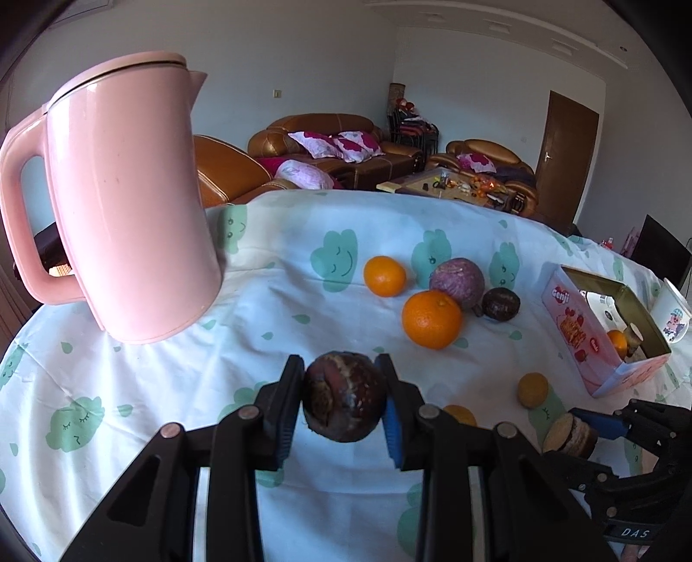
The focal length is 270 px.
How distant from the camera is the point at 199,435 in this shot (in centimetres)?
6.8

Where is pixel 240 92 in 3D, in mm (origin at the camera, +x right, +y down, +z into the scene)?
(-872, -1819, 1732)

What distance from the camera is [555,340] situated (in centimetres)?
19.6

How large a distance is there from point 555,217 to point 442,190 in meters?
3.198

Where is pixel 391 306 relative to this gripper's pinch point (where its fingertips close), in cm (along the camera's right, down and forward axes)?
(4.6, -2.5, 9.6)

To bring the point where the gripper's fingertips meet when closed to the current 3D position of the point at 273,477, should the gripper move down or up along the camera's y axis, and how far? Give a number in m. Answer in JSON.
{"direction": "down", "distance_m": 0.060}

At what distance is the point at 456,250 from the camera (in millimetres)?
246

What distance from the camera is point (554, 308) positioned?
0.222 meters

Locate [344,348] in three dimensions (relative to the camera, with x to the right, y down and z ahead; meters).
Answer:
(0.004, 0.037, 0.185)

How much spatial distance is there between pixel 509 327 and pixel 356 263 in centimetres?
16.0

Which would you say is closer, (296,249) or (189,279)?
(189,279)

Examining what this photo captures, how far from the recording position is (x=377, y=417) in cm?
9.0

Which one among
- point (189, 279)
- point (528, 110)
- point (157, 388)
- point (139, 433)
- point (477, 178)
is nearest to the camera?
point (139, 433)

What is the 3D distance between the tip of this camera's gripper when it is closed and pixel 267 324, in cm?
8.2

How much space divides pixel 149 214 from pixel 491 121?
4530 millimetres

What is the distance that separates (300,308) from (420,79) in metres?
4.763

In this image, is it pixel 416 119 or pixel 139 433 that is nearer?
pixel 139 433

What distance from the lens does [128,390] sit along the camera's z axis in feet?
0.449

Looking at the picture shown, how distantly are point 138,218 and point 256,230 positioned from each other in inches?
5.13

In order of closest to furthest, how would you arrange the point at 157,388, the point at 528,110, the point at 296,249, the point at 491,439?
the point at 491,439 < the point at 157,388 < the point at 296,249 < the point at 528,110

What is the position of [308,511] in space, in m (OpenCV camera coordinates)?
(-0.015, 0.107, 0.099)

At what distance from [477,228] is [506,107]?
437.1 centimetres

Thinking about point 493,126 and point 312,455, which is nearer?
point 312,455

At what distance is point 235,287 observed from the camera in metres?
0.231

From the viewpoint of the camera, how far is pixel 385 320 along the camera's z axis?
8.35 inches

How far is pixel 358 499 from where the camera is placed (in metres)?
0.106

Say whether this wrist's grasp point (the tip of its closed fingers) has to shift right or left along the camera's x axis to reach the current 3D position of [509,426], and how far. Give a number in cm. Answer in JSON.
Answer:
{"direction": "right", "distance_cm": 5.5}
